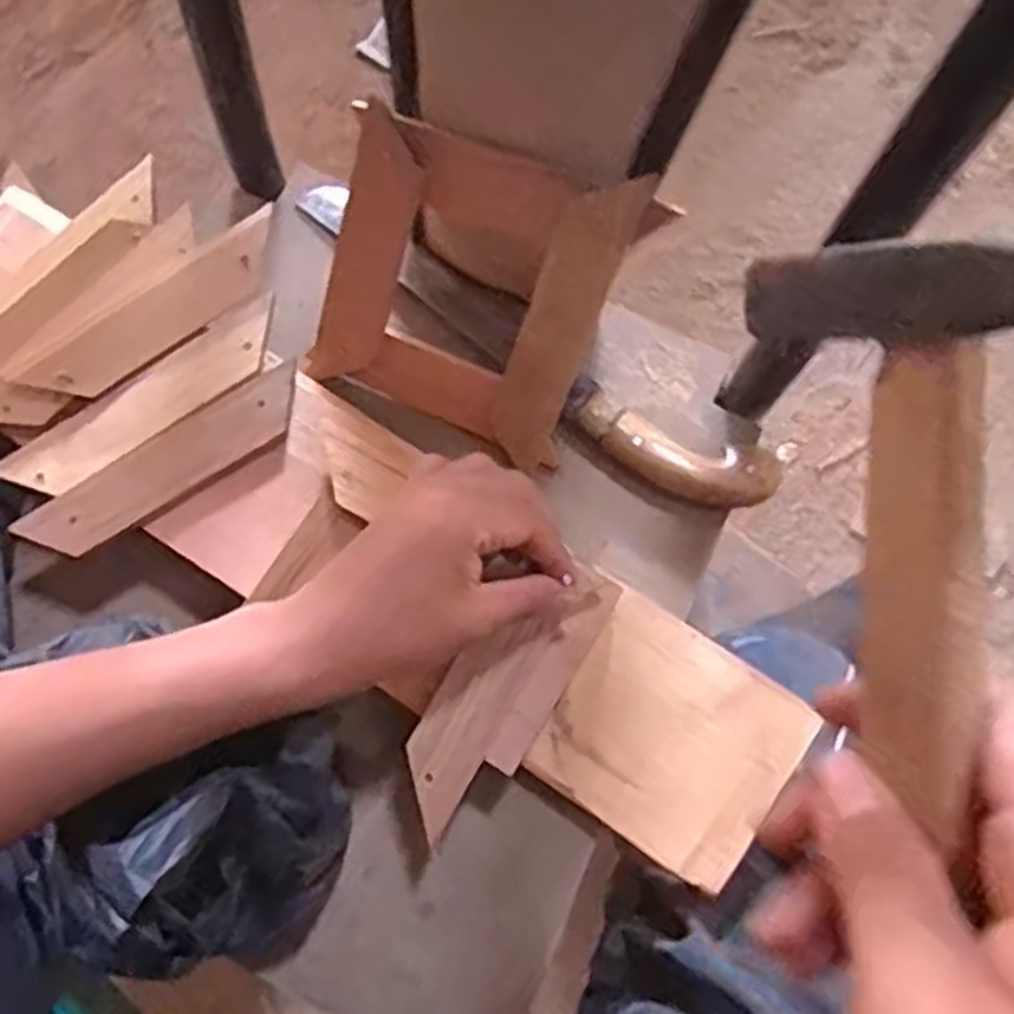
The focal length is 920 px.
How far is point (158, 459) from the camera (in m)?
0.484
